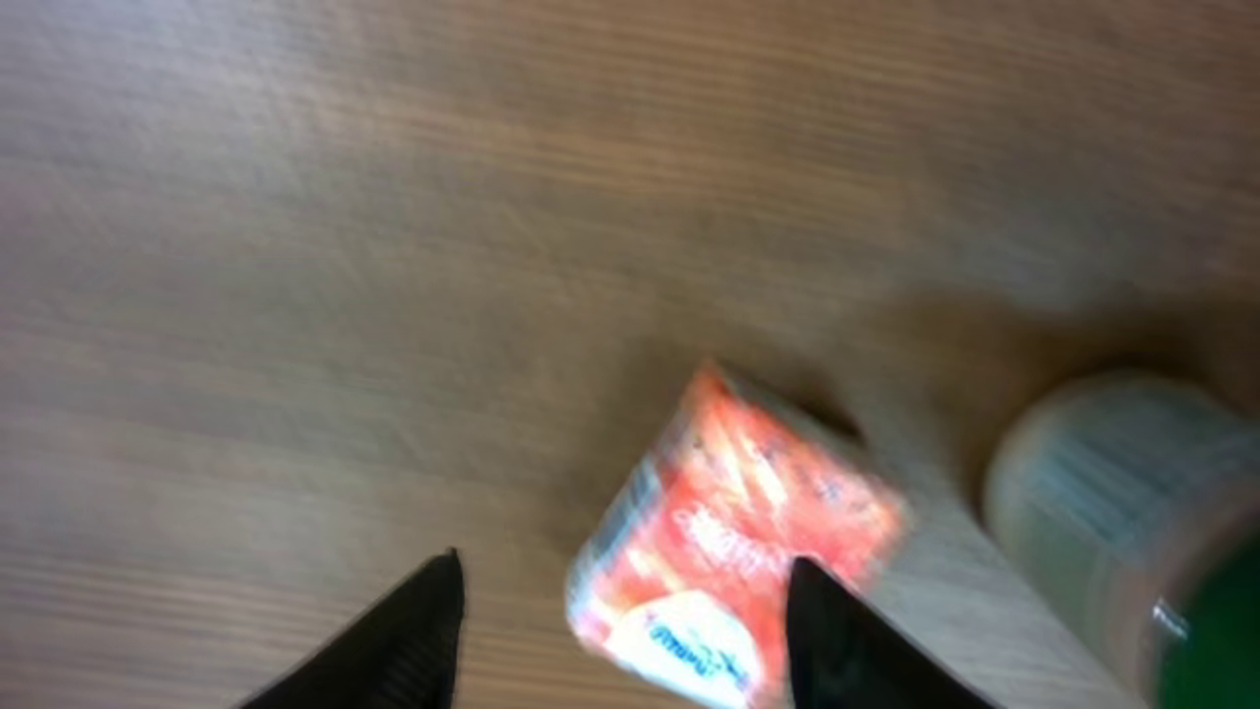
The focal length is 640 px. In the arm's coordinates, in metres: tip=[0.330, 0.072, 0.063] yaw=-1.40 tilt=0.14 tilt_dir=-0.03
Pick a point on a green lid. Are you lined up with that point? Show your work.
Green lid: at (1209, 678)
Where the gripper would land: (616, 405)
Error right in the picture ≈ 0.102 m
Error up in the picture ≈ -0.025 m
Picture right, in the arm's axes = (cos(yaw), sin(yaw)) = (cos(-1.40), sin(-1.40)) = (0.170, -0.985)
Picture up, in the arm's axes = (-sin(yaw), cos(yaw)) = (0.985, 0.170)
Move = error right * picture right + error up * picture up = 0.102 * (0.170, -0.985) + (-0.025) * (0.985, 0.170) = (-0.007, -0.105) m
Target = tip + move = (0.330, 0.072) + (-0.007, -0.105) = (0.323, -0.033) m
Distance to move = sqrt((-0.007)^2 + (-0.105)^2) = 0.105 m
Lined up (within 0.02 m)? 0.105 >= 0.02, so no
